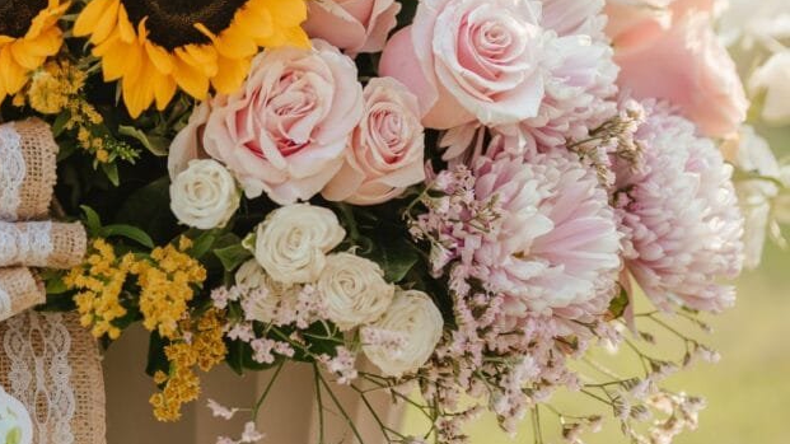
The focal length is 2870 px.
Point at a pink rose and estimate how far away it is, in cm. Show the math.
Pixel: (471, 54)
Opposite edges: (393, 33), (543, 74)
Size in the image = √((543 − 393)² + (74 − 33)²) = 156 px
True size ≈ 6.2 cm
Depth = focal length × true size / size in the image = 2870 × 6.2 / 156 = 114.1 cm
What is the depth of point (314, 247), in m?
1.13
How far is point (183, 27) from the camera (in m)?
1.14
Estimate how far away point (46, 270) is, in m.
1.18
